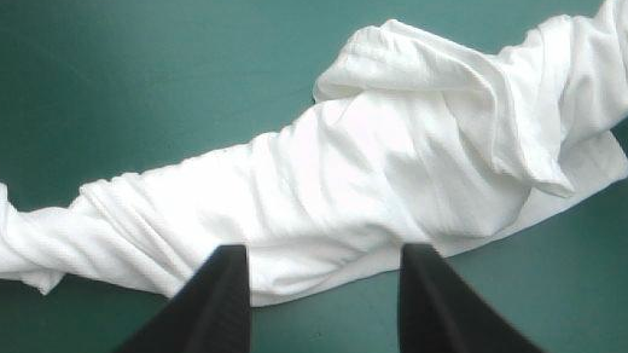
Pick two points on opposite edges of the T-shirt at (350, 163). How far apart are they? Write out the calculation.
Real size ≈ 12.3 cm
Opposite edges: (321, 75), (387, 270)
Apparent size = √((387 - 321)² + (270 - 75)²) = 206 px
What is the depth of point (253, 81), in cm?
39.7
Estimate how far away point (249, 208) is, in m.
0.342
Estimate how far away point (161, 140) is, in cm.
38.0
